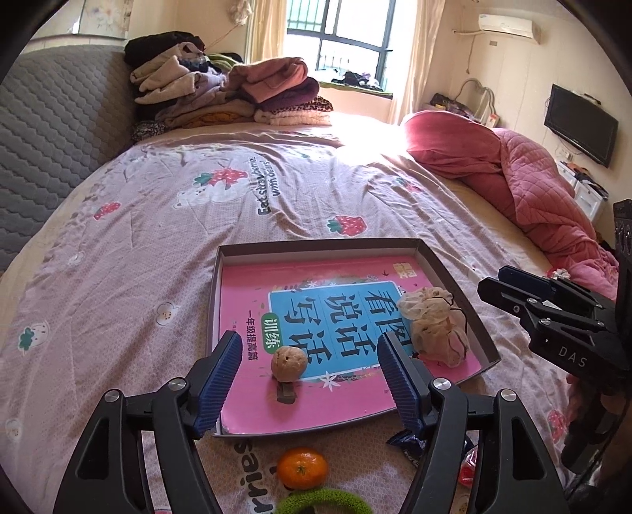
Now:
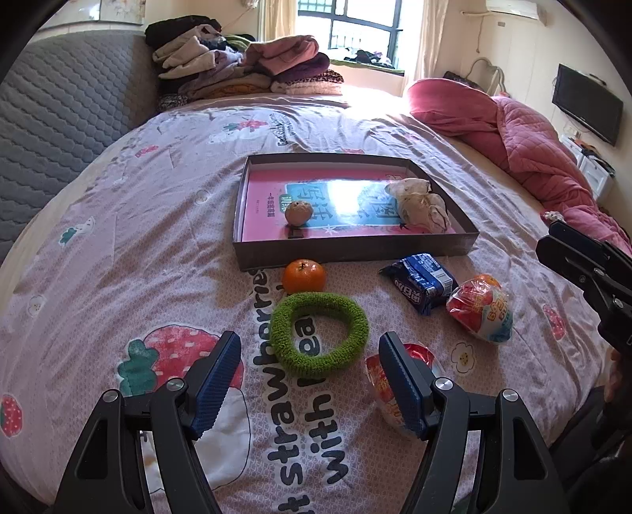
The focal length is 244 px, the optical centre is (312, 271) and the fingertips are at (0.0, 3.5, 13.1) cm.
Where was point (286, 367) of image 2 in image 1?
out of view
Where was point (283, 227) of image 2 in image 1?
[270, 380]
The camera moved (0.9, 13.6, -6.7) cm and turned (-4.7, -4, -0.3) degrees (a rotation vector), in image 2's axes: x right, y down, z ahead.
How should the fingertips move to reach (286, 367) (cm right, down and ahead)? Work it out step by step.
Same point in image 1: out of view, so can't triangulate
Depth ~ 16.5 cm
Right of the camera ~ -1.8 cm
Down from the camera ~ 6.9 cm
From the fingertips = (right, down, depth) - fingertips = (-1.8, 6.9, 16.5) - (0.0, 3.5, 13.1) = (-1.8, 3.4, 3.4) cm
Between the fingers? no
